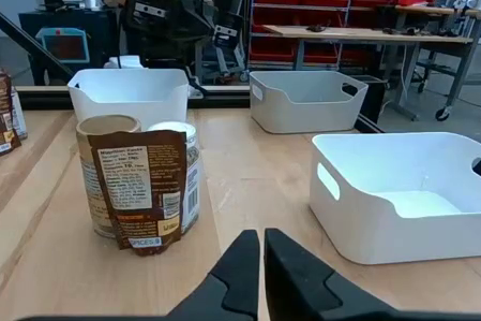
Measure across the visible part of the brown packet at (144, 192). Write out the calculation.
Physical size ~ 7.2 cm
Edges: (103, 195), (183, 191)
Size in the image = sqrt((183 - 103)**2 + (195 - 191)**2) = 80 px
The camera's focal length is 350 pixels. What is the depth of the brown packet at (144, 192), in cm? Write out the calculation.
Distance = focal length * physical size / size in the image = 350 * 7.2 / 80 = 31.5 cm
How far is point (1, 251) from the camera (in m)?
0.327
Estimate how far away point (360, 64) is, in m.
4.126
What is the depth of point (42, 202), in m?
0.402
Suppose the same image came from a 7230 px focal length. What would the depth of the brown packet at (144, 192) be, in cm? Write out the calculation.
Distance = focal length * physical size / size in the image = 7230 * 7.2 / 80 = 650.7 cm
